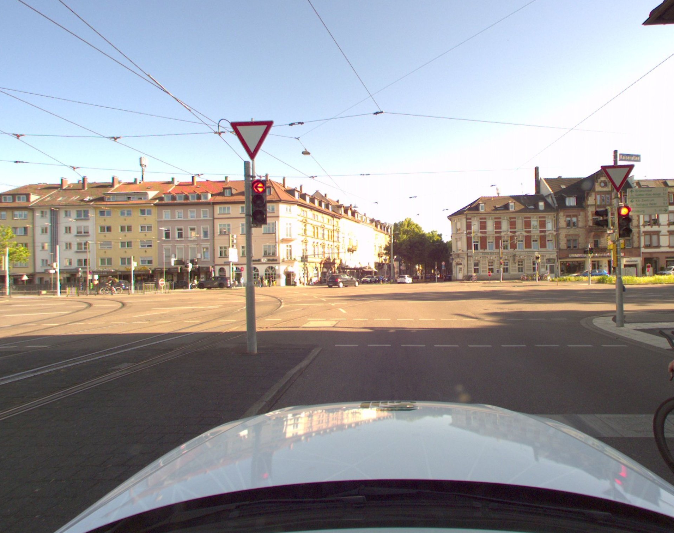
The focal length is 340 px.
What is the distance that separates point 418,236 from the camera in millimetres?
68167

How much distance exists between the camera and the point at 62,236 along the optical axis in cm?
6582

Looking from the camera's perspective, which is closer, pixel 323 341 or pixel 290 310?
pixel 323 341

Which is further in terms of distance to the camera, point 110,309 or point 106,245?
point 106,245

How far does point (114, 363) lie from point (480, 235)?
2205 inches

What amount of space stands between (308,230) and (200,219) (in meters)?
18.0

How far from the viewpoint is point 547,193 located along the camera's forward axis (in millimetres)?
56168

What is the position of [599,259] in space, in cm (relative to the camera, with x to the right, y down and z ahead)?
(4349, -112, 5112)

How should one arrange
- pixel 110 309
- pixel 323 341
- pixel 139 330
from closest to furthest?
pixel 323 341 → pixel 139 330 → pixel 110 309

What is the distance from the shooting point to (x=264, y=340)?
7693 millimetres

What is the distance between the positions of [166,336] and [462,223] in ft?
177

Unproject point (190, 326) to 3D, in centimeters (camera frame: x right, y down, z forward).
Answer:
(-418, 173, 1070)

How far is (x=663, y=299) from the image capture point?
46.3 ft

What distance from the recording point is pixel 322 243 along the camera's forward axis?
6990cm

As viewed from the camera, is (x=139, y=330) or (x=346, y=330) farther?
(x=139, y=330)

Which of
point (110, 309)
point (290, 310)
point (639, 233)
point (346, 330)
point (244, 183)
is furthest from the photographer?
point (639, 233)

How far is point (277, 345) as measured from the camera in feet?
23.6

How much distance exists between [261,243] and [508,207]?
139ft

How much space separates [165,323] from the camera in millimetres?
11372

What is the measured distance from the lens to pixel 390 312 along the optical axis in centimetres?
1251

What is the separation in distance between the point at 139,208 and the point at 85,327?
59.7 m

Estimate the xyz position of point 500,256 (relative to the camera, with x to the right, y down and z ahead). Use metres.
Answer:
(25.16, -1.47, 49.44)

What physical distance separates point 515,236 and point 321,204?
135 ft
